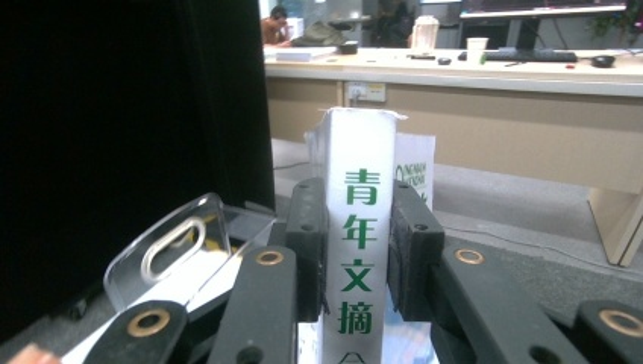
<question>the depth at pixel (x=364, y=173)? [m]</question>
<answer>about 0.09 m</answer>
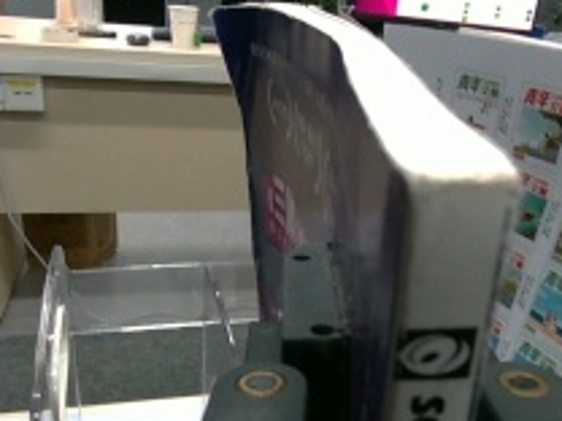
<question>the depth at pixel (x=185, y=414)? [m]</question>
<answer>about 0.40 m</answer>
